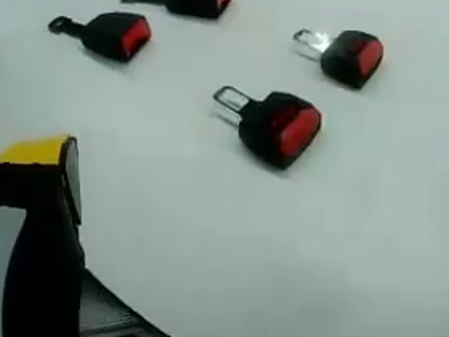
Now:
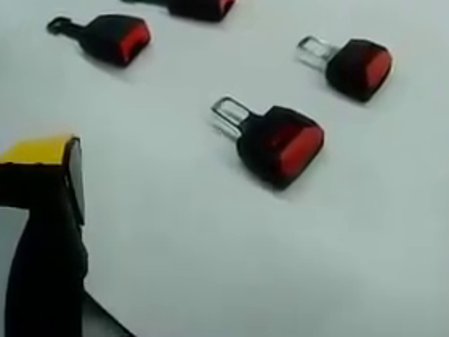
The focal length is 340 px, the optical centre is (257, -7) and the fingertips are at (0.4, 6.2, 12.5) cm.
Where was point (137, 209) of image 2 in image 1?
[141, 193]
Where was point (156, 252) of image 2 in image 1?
[161, 234]
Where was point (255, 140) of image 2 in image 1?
[256, 124]
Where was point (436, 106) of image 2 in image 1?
[428, 92]
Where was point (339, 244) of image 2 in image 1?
[340, 220]
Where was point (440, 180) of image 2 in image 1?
[442, 172]
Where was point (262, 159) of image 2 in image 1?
[263, 141]
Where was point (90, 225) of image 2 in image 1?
[87, 223]
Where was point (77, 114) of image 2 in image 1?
[79, 108]
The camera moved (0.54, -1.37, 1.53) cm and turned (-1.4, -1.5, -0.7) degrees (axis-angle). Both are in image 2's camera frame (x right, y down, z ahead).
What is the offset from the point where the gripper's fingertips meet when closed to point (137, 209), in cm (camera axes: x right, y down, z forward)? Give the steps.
In image 1: (141, 193)
Lens distortion: too large to triangulate
Depth by eye ≈ 18.9 cm
Right of the camera ≈ -8.3 cm
Down from the camera ≈ 14.9 cm
Offset = (right, down, depth) − fingertips = (-8.3, 14.9, 18.9) − (0.4, 6.2, 12.5) = (-8.7, 8.7, 6.4) cm
Is that point where the fingertips would close? no
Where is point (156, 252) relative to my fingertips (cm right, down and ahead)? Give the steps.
In image 1: (161, 234)
Lens distortion: too large to triangulate
Depth by eye ≈ 16.1 cm
Right of the camera ≈ -6.4 cm
Down from the camera ≈ 16.4 cm
Offset = (right, down, depth) − fingertips = (-6.4, 16.4, 16.1) − (0.4, 6.2, 12.5) = (-6.8, 10.2, 3.6) cm
Is that point where the fingertips would close? no
